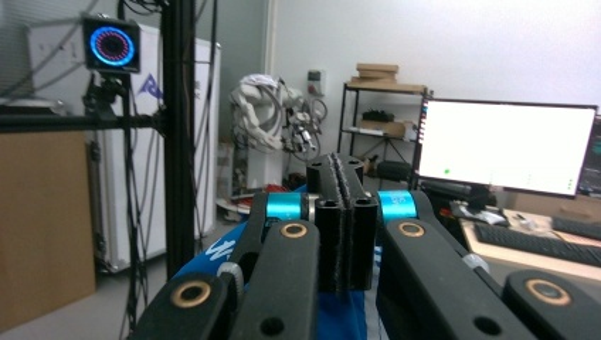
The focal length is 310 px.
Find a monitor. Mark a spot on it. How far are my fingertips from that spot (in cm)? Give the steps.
Where the fingertips would meet: at (324, 187), depth: about 11.2 cm
Monitor: at (509, 145), depth: about 125.0 cm
Forward = object depth - fingertip depth = 125.0 - 11.2 = 113.8 cm
Right of the fingertips: about 84.5 cm
Down from the fingertips: about -10.5 cm
Distance = sqrt(forward^2 + right^2 + down^2) = sqrt(113.8^2 + 84.5^2 + (-10.5)^2) = 142.1 cm
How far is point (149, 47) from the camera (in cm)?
158.4
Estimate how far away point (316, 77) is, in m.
3.230
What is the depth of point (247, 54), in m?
3.197
